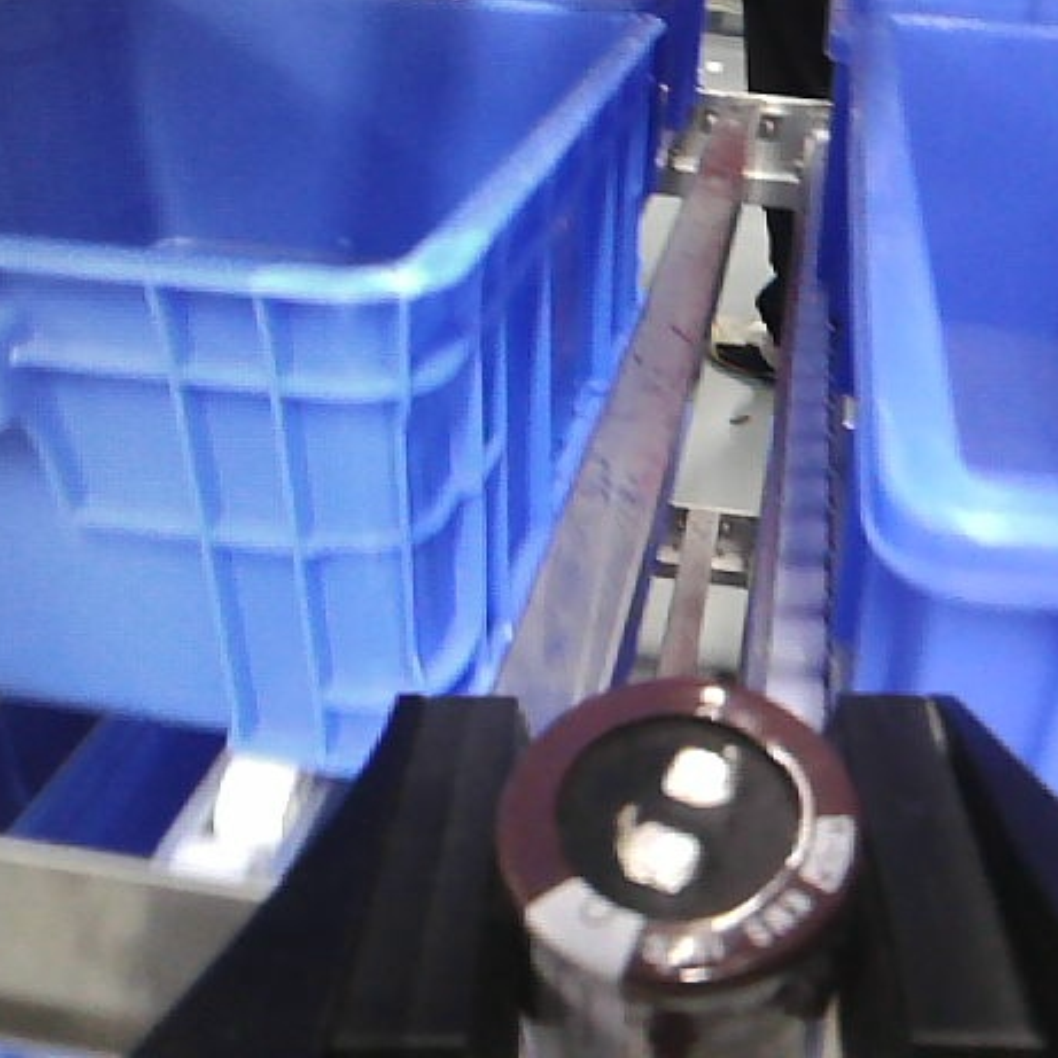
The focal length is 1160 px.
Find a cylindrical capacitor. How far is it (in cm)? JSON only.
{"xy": [678, 834], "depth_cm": 8.7}
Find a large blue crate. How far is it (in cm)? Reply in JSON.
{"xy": [331, 551], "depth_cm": 30.8}
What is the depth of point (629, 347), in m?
0.581
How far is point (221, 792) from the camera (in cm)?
34.9
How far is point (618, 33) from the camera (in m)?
0.597
